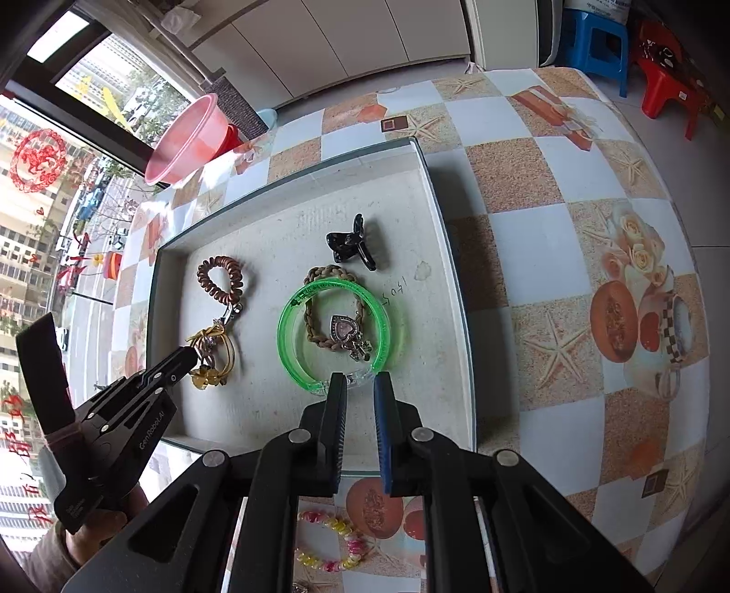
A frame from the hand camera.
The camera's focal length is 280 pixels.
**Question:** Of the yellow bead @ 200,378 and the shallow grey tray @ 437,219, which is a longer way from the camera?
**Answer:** the yellow bead

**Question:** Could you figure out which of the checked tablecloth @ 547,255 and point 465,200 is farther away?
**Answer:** point 465,200

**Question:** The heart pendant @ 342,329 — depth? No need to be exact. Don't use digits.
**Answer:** eighteen centimetres

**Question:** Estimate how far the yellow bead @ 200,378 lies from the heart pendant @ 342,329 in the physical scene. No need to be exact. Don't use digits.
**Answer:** fourteen centimetres

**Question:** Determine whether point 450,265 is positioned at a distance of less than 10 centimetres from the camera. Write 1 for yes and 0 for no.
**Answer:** 0

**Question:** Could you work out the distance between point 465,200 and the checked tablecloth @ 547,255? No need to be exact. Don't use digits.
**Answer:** seven centimetres

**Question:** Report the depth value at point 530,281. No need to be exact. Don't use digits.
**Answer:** fifteen centimetres

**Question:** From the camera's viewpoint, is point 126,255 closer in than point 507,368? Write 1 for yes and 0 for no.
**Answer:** 0

